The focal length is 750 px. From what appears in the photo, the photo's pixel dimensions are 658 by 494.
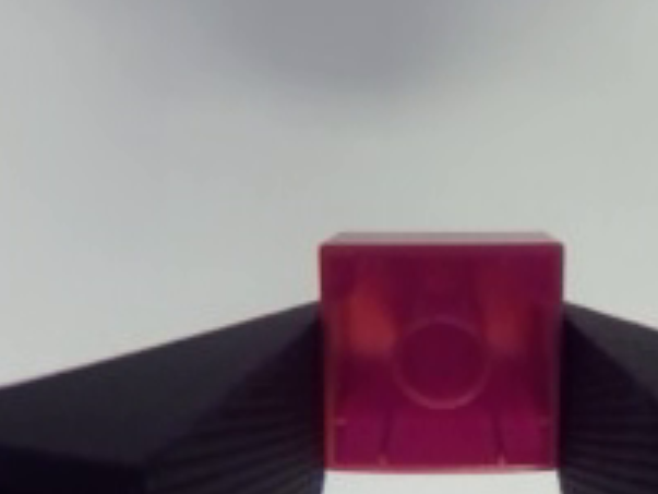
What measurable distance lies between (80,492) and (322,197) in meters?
0.160

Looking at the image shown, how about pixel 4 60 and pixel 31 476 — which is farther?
pixel 4 60

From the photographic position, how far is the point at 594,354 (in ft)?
0.246

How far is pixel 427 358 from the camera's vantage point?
91mm

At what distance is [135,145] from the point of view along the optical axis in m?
0.205

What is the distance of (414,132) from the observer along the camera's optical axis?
0.657 feet

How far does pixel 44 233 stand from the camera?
0.679 feet

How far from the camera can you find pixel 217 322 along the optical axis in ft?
0.669

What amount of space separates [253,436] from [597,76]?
16.6 centimetres

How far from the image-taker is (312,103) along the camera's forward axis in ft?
0.662

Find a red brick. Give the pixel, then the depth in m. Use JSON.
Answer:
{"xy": [446, 351], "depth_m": 0.090}

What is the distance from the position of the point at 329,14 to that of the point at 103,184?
0.080m

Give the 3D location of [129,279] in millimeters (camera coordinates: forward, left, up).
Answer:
(205, 56, -10)

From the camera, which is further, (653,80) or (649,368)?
(653,80)

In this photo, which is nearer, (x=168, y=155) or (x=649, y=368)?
(x=649, y=368)

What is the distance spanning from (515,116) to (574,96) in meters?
0.018

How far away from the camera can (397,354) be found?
0.092 metres

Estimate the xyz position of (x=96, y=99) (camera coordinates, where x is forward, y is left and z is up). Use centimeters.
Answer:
(20.6, 6.8, 4.0)
